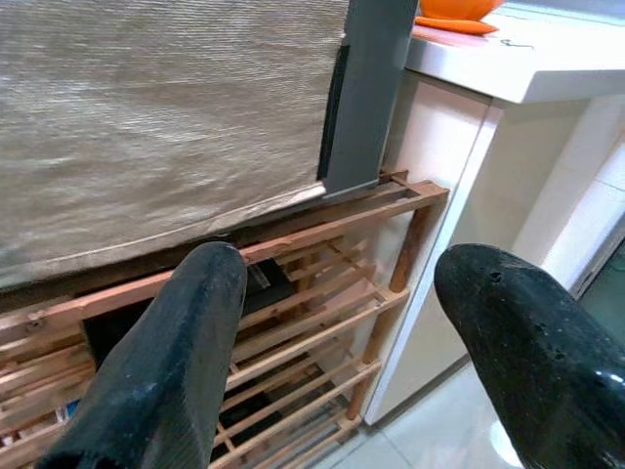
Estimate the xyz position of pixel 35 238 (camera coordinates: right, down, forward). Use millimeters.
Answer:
(-169, 6, 243)

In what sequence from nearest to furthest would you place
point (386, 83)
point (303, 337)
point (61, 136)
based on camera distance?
point (61, 136) < point (386, 83) < point (303, 337)

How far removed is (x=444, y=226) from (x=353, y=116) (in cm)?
23.2

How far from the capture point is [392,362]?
0.701 meters

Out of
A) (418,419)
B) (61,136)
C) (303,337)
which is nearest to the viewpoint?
(61,136)

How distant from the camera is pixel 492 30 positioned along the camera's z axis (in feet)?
2.230

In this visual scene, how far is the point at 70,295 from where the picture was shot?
279 millimetres

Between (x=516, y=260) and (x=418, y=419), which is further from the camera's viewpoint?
(x=418, y=419)

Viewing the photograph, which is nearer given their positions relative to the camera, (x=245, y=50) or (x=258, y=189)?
(x=245, y=50)

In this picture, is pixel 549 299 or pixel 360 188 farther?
pixel 360 188

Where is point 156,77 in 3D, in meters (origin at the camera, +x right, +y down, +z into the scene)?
(-0.093, -0.090, 0.235)

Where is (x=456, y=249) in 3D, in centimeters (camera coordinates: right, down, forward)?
(3.3, 0.5, 9.1)

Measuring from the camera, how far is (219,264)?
8.6cm

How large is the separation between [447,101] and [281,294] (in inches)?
12.84

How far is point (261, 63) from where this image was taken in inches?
10.68

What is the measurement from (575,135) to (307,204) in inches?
18.50

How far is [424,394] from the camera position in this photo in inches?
35.85

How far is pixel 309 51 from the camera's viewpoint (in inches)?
11.47

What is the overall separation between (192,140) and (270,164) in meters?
0.071

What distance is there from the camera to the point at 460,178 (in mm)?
488

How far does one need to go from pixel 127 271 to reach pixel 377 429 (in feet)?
2.436

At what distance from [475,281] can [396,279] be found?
0.531 meters

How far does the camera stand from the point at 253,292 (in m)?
0.521
